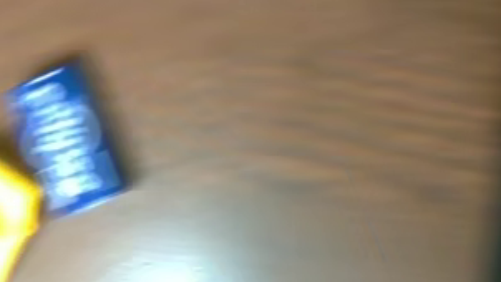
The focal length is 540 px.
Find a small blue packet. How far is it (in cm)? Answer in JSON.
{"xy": [63, 138], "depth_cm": 29.2}
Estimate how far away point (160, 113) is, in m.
0.308
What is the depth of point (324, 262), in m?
0.304
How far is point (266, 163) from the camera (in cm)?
30.4
